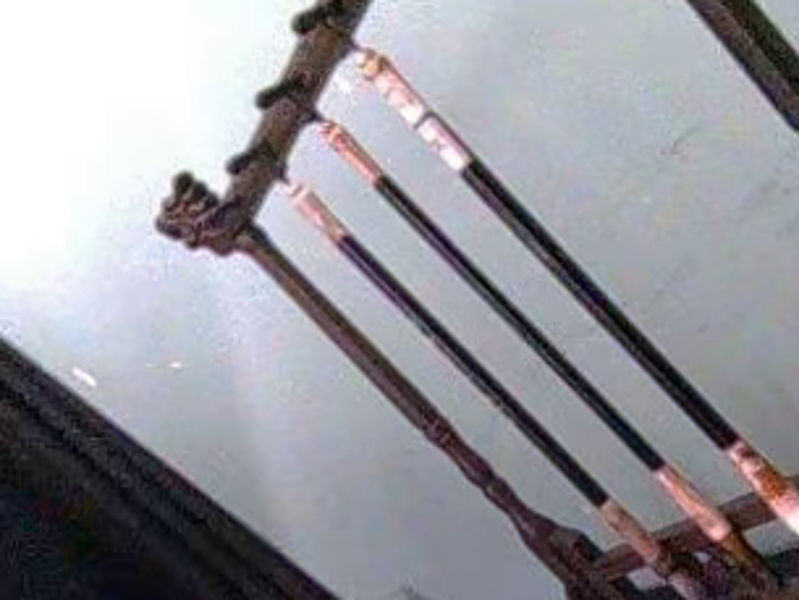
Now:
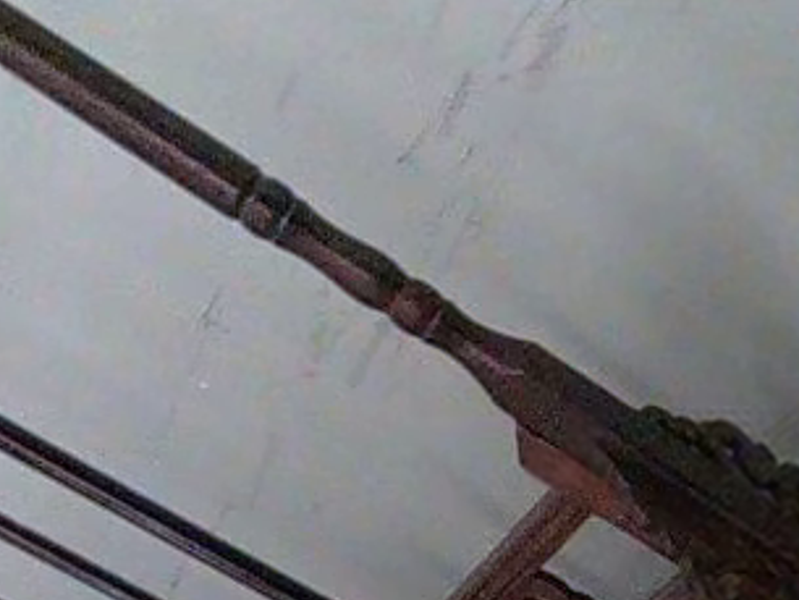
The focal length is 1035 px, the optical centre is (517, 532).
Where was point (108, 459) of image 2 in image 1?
hidden
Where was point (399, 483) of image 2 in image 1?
[786, 330]
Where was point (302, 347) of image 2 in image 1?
[749, 194]
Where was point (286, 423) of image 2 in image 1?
[707, 252]
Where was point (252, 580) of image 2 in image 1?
[684, 401]
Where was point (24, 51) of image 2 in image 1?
out of view
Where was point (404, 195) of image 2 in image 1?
out of view
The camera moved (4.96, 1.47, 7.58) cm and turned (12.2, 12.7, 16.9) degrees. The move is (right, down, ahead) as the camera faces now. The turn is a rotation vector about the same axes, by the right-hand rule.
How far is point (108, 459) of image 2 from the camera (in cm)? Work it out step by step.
In image 1: hidden, so can't triangulate
Estimated depth ≈ 46.5 cm
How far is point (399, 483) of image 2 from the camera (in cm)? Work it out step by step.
In image 1: (786, 330)
Lens distortion: small
Corrected for the turn = (786, 330) rotated by (-12.2, -12.7, -16.9) degrees = (515, 520)
Disparity in x = 515 - 399 = 116 px
Pixels from centre = 515 - 517 = -2 px
Depth = (focal length × move right - pixels from centre × move ahead) / disparity = (1035 × 4.96 - (-2) × 7.58) / 116 = (5133.6 - (-15.16)) / 116 = 5148.76 / 116 = 44.4 cm
